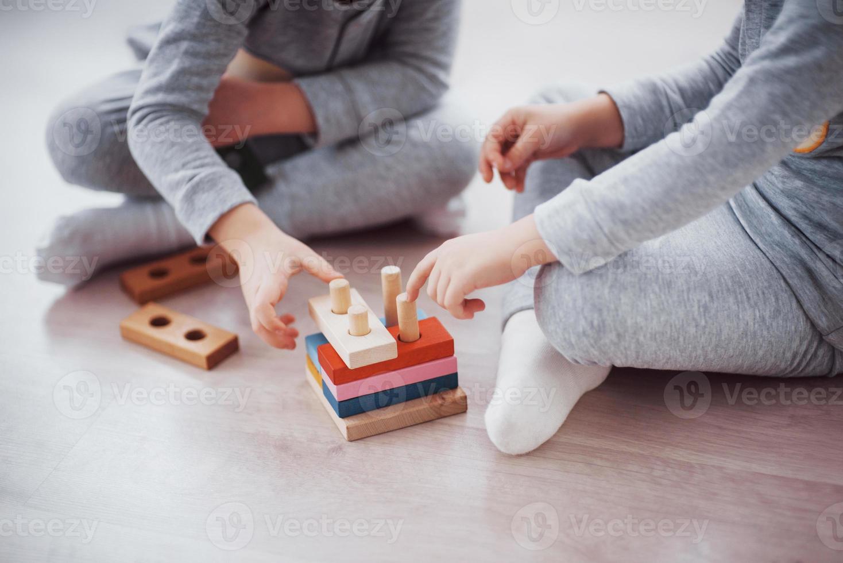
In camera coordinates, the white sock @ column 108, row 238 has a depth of 115.5 cm.
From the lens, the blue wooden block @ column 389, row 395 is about 91.0 cm away.
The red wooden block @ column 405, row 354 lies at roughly 89.4 cm from the camera.
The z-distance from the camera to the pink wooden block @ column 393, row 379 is 90.0 cm.
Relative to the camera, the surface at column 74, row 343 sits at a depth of 104.8 cm.
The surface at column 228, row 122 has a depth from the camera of 112.5 cm.
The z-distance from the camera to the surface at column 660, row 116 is 104.7 cm.
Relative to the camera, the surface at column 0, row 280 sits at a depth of 115.5 cm.
